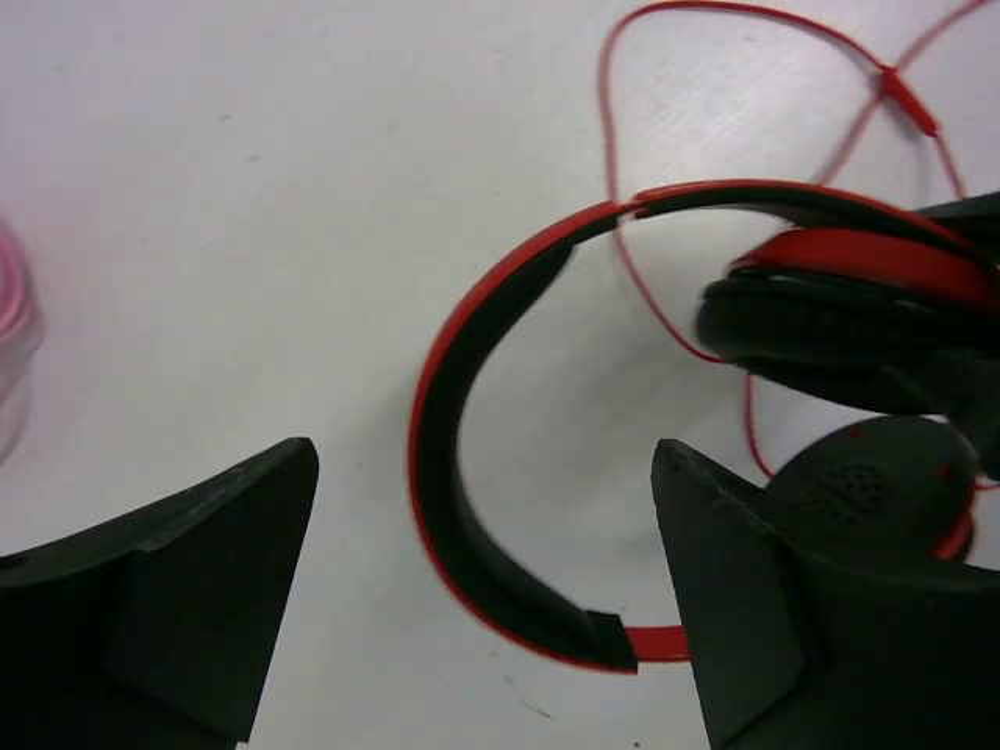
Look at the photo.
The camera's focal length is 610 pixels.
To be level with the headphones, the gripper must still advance 0.03 m.
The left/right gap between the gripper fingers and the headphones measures 0.10 m right.
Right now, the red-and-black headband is 0.07 m from the gripper tips.
